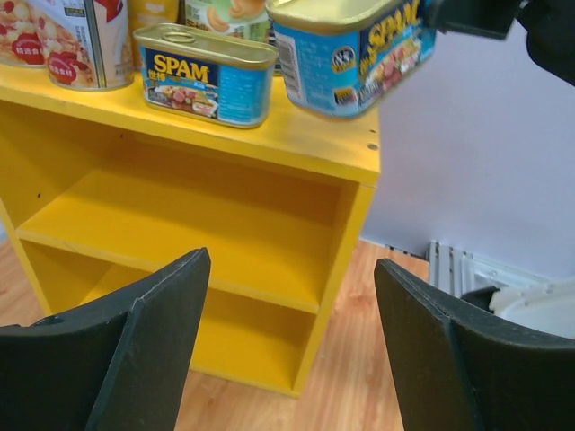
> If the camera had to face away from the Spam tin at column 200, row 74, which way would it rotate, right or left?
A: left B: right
B: right
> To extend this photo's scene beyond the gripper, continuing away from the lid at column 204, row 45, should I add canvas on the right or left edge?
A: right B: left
A: right
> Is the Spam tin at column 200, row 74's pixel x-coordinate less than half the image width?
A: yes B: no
A: yes
